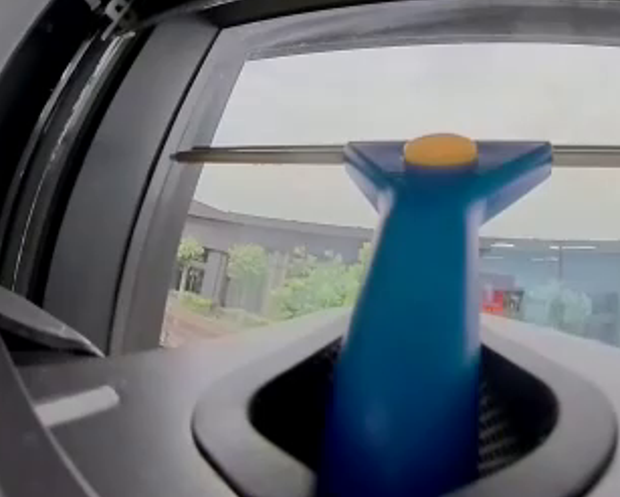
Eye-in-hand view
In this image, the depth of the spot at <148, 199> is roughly 223 millimetres.
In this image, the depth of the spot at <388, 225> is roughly 91 millimetres.
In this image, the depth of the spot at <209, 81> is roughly 236 millimetres.
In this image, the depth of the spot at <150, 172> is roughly 220 millimetres.
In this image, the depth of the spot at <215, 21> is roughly 222 millimetres.
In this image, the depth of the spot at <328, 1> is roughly 173 millimetres.
